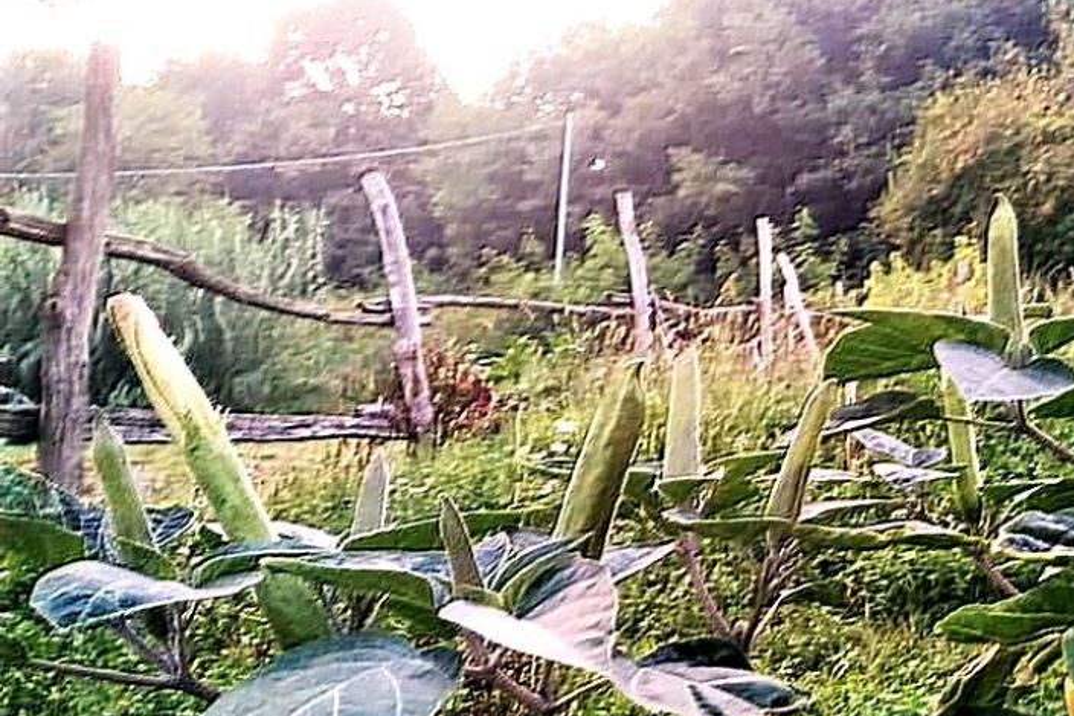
The Euclidean distance from the elongated flower bud @ (x=211, y=460) to the spot at pixel (x=905, y=339) measures 30.0 centimeters.
From where the picture was taken, the elongated flower bud @ (x=211, y=460) is about 89.8 centimeters away.
The depth at the spot at pixel (x=905, y=339) is 94.5 centimeters.
